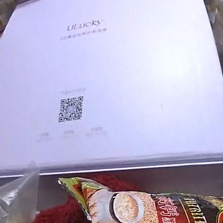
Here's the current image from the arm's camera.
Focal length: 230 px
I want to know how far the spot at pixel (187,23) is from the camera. 7 inches
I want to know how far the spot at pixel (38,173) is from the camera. 6 inches
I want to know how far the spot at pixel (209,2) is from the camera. 8 inches
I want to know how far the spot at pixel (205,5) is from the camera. 8 inches
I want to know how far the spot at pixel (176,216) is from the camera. 4 inches
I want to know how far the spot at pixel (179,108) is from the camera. 6 inches
